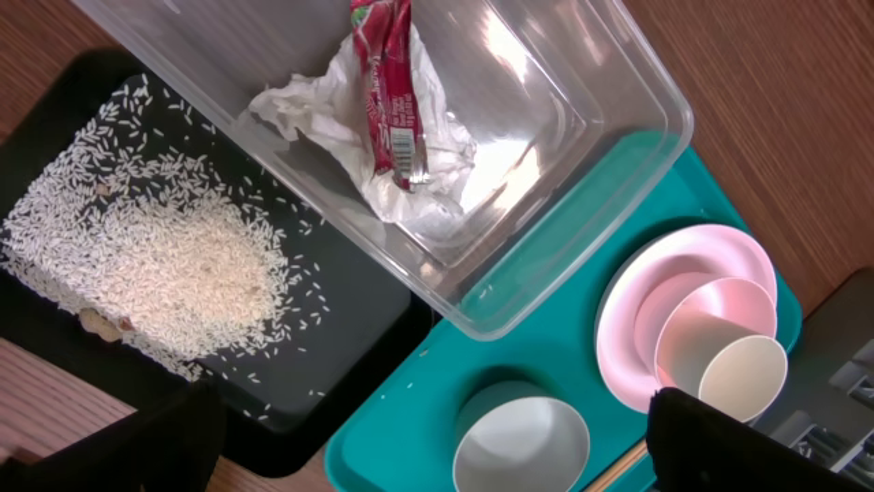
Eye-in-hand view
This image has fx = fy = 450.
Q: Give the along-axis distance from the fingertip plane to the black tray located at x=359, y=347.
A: 21.7 centimetres
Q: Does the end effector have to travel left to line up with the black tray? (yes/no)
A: yes
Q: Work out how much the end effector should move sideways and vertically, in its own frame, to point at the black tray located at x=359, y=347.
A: left by 6.4 centimetres and down by 15.9 centimetres
